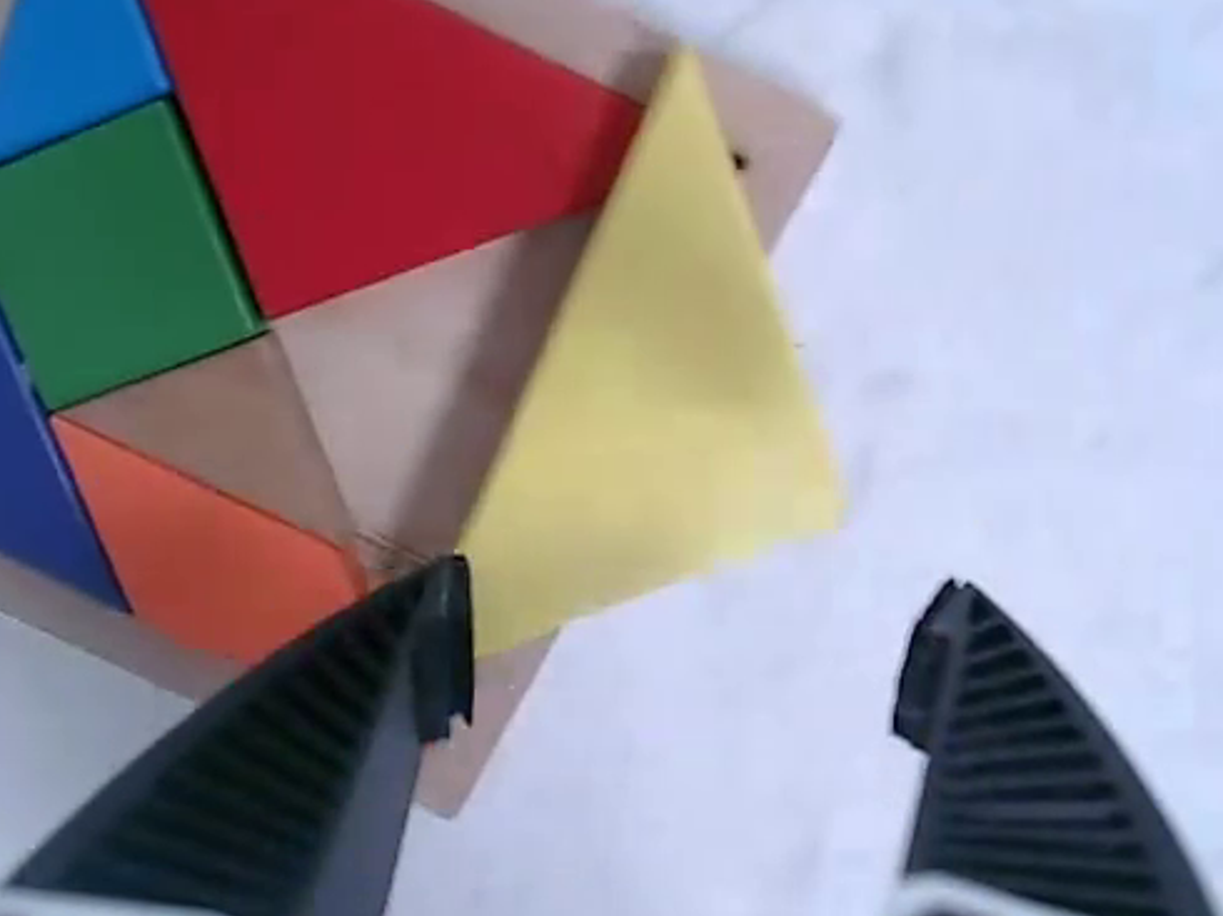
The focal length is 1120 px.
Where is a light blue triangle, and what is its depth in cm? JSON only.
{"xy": [68, 36], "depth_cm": 15.3}
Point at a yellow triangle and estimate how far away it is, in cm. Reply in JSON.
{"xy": [652, 395], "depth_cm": 15.9}
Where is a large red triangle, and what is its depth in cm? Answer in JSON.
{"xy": [338, 88], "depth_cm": 15.3}
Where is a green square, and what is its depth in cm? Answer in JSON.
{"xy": [106, 258], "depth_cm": 16.2}
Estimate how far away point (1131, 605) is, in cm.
17.1
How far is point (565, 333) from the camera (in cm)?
15.8
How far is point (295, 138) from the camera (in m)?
0.155
